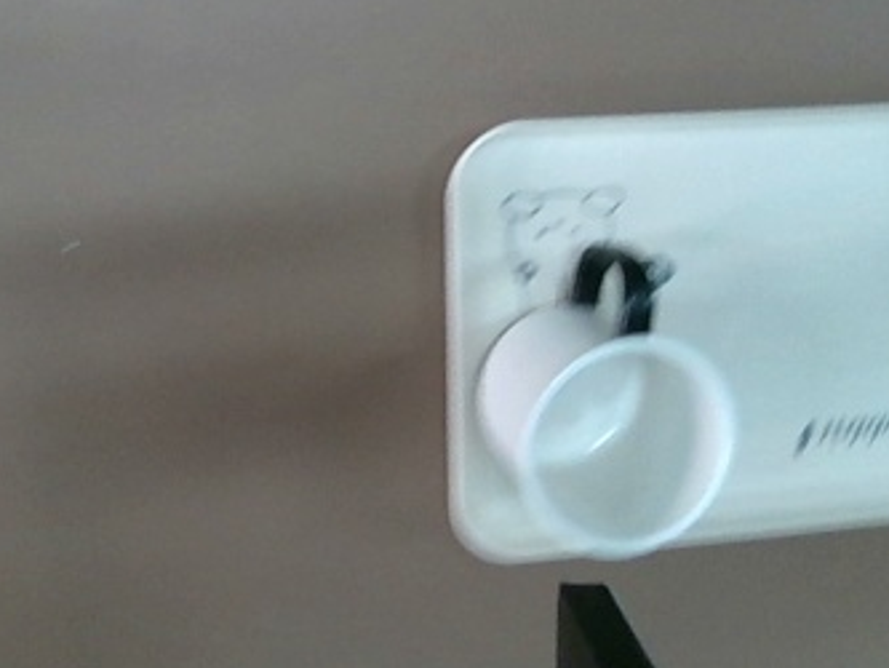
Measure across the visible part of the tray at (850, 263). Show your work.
Real size ≈ 22.4 cm
Opposite edges: (730, 113), (749, 538)
Apparent size = sqrt((749 - 730)^2 + (538 - 113)^2) = 425 px
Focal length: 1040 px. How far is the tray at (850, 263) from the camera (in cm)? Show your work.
Depth = focal length * real size / apparent size = 1040 * 22.4 / 425 = 54.8 cm
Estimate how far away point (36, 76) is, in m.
0.462
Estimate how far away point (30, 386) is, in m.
0.483
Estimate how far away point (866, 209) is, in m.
0.526
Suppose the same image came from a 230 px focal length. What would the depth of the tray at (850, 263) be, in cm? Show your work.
Depth = focal length * real size / apparent size = 230 * 22.4 / 425 = 12.1 cm
